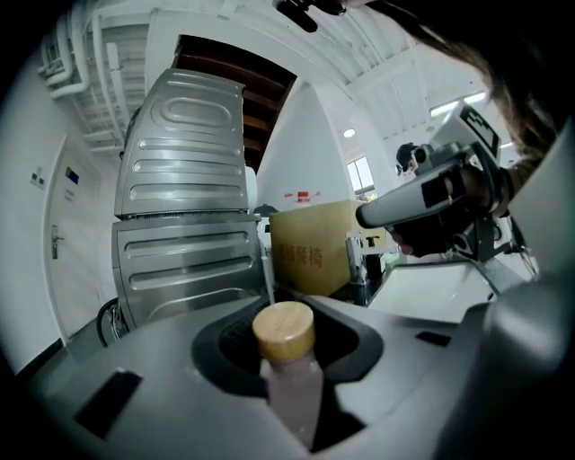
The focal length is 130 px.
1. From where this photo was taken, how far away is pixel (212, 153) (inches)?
The camera sees pixel (212, 153) at a depth of 17.0 in.
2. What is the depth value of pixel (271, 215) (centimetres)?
From where the picture was taken, pixel (271, 215) is about 83.9 cm away.
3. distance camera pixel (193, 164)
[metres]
The depth of pixel (193, 164) is 0.387 m.
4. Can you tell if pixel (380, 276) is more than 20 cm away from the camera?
yes
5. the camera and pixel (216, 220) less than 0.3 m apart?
no
